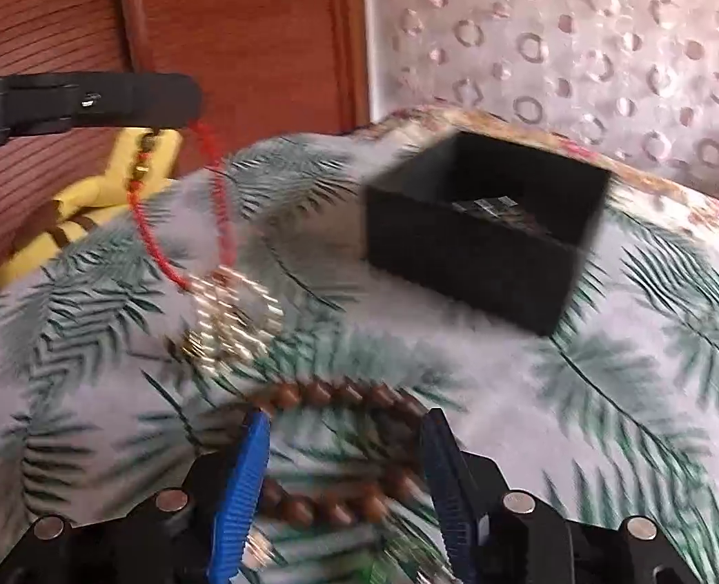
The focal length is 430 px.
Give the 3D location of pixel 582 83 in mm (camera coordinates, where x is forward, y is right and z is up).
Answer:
(1617, 1040, 982)

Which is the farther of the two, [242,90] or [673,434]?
[242,90]

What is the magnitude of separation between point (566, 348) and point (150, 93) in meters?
0.219

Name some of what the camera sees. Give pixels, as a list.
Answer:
- brown wooden bead bracelet [347, 395]
- necklace [217, 208]

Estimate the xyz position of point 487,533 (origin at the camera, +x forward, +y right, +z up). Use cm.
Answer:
(7.0, 2.5, -4.6)

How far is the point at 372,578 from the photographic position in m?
0.125

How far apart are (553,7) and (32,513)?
7.252 ft

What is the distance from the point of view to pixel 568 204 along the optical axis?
0.897ft

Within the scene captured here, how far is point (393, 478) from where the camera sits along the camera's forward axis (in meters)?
0.149

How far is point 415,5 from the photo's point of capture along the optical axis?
184.3 cm

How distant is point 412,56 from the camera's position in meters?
2.036

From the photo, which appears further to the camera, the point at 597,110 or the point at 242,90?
the point at 597,110

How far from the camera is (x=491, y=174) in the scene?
0.305m

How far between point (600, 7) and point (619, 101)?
1.486 ft

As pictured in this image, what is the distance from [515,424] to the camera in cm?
17.3

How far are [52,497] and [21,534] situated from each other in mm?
27

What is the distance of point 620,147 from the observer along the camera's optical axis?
1.665 meters

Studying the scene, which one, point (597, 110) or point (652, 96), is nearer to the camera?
point (652, 96)
